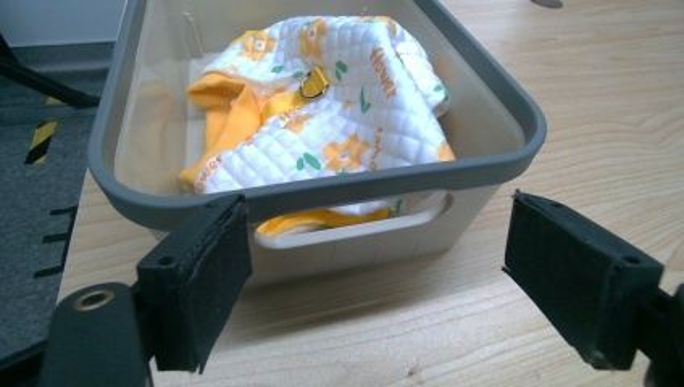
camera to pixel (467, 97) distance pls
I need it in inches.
8.3in.
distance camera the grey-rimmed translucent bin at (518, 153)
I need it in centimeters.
14.4cm.
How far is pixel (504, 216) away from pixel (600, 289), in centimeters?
18.2cm.
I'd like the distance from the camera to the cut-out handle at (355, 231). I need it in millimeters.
159mm.
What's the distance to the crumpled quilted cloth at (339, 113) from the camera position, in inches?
8.5in.
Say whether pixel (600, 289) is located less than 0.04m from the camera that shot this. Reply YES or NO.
NO.
